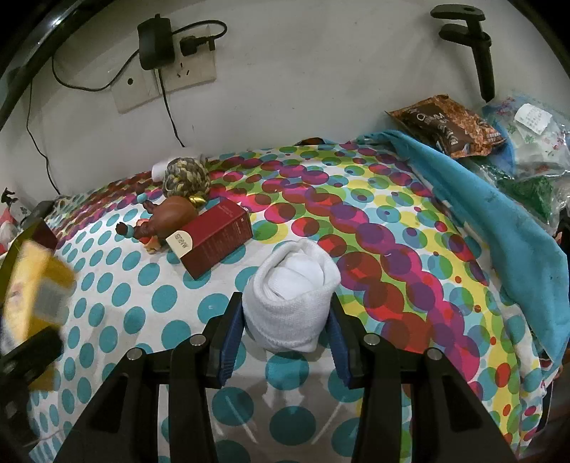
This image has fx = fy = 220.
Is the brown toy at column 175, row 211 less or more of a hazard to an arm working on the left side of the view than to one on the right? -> More
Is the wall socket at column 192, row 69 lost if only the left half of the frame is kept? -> No
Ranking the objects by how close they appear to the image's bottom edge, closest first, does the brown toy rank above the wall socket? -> Yes
